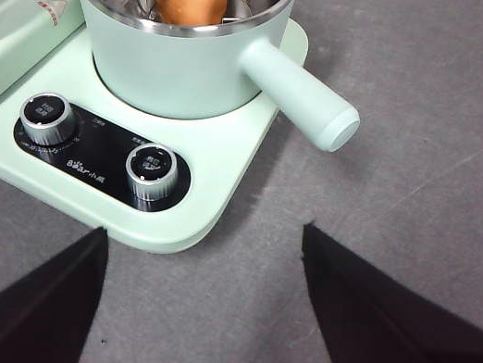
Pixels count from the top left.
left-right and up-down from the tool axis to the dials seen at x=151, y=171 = left by 0.035 m / down by 0.043 m
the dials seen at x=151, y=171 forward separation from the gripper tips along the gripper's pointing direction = 0.136 m
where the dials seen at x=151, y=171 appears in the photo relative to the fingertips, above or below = above
